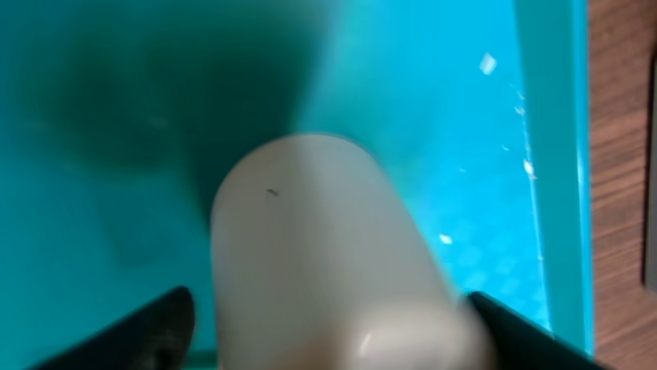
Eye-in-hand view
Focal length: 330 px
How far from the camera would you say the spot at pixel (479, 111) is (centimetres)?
About 13.3 centimetres.
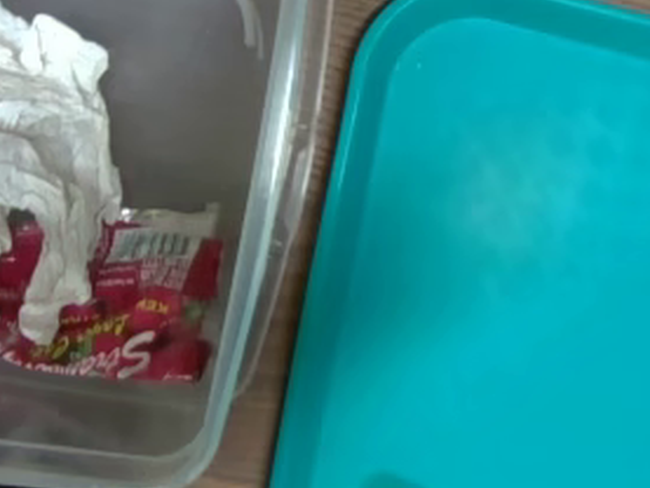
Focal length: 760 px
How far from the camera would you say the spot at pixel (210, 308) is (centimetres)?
About 27.6 centimetres.
